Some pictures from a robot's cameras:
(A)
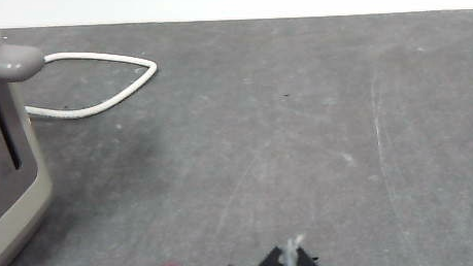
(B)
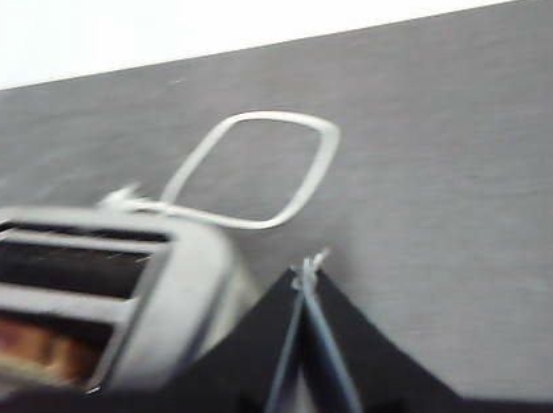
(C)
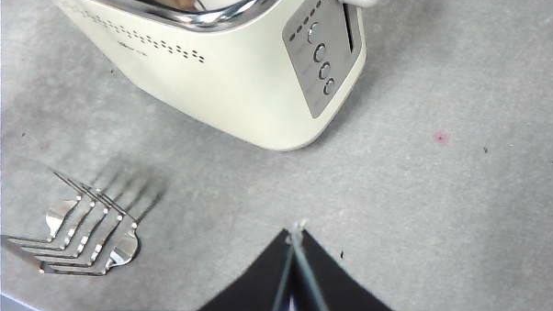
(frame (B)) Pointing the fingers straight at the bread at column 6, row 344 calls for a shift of 0.19 m to the left and 0.17 m down.
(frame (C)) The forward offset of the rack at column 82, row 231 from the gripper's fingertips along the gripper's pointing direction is 0.23 m.
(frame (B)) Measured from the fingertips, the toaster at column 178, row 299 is 0.27 m away.
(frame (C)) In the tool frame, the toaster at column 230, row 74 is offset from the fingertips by 0.05 m to the left, 0.02 m up and 0.15 m forward.
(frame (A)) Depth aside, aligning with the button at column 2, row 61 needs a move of 0.15 m to the left and 0.04 m up.
